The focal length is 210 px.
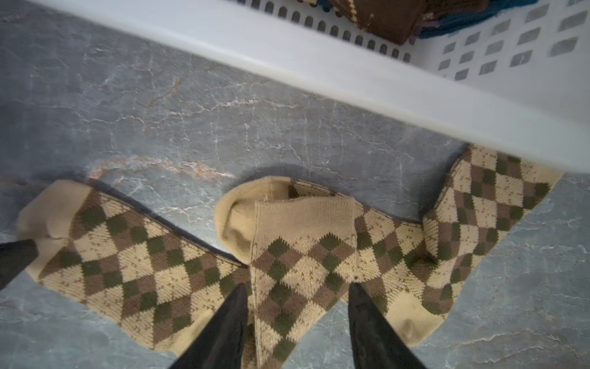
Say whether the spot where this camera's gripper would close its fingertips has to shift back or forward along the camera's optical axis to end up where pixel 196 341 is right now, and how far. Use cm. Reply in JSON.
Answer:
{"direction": "back", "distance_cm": 3.8}

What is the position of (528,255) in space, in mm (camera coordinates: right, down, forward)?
(205, 63, 182)

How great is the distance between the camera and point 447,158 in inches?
6.64

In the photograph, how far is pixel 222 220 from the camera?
153 millimetres

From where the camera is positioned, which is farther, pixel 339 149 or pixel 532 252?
pixel 532 252

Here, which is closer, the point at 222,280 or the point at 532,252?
the point at 222,280

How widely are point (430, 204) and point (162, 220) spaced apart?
0.21 m

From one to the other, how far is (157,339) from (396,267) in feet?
0.64

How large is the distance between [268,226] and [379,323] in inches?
3.54

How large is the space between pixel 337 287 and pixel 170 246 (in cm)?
12.7

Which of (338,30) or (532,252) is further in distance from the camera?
(532,252)

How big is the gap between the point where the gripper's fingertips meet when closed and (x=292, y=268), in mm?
48

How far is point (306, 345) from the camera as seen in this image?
172 mm

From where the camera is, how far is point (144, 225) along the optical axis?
0.15 meters

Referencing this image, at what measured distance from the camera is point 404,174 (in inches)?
6.57

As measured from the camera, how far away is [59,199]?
14.7 centimetres

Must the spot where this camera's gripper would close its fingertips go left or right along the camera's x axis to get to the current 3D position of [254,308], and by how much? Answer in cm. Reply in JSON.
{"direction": "left", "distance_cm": 2.8}

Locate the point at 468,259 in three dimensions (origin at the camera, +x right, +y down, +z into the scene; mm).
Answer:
(140, 61, 169)

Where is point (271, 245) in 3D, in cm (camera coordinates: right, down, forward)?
(-1.7, 4.2, 14.3)

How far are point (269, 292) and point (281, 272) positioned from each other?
0.01m

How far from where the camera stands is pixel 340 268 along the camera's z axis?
14.8cm

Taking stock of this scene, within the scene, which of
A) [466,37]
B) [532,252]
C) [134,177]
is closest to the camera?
[466,37]

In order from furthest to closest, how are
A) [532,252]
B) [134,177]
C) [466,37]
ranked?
1. [532,252]
2. [134,177]
3. [466,37]

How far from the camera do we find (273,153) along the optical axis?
156mm

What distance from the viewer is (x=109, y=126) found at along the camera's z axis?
14.6cm

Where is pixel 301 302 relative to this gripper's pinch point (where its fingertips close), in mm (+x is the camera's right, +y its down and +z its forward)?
(3, 27, 46)
